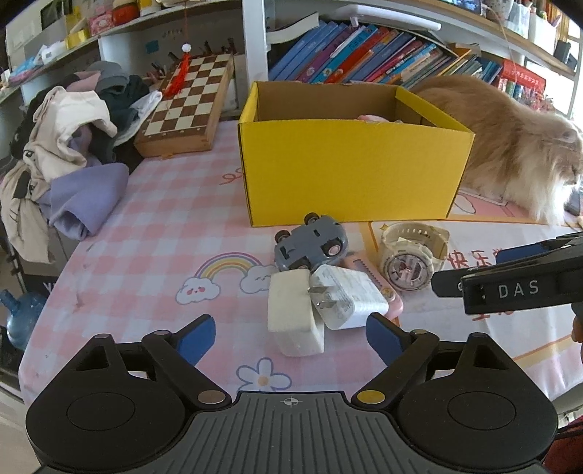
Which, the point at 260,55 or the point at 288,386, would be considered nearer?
the point at 288,386

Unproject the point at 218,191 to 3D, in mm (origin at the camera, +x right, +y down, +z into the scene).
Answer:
(-97, -79, 343)

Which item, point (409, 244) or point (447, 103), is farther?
point (447, 103)

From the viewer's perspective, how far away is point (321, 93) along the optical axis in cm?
36.7

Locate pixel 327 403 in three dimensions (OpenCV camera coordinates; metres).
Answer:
(0.008, 0.036, 0.058)

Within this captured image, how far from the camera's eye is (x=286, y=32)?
434 millimetres

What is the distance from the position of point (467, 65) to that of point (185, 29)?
81.0 centimetres

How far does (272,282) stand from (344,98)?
1.087ft

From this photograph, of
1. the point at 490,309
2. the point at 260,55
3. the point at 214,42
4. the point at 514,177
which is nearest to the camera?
the point at 490,309

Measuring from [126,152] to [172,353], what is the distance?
459mm

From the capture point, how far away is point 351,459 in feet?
0.133

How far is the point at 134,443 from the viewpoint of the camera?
39mm

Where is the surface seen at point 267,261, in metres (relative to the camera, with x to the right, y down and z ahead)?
(-0.024, 0.009, 0.256)

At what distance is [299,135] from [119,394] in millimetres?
218

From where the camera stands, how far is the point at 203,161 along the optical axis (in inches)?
16.00

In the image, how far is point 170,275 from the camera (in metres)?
0.246

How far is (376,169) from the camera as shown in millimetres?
244

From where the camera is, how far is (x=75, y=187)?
280 millimetres

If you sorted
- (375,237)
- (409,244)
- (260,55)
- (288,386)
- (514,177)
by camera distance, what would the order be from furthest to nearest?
(260,55)
(514,177)
(375,237)
(409,244)
(288,386)

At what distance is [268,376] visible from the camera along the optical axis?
0.180 metres

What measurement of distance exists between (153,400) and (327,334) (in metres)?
0.163

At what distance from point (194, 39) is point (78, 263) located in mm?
746

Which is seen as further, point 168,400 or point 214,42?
point 214,42
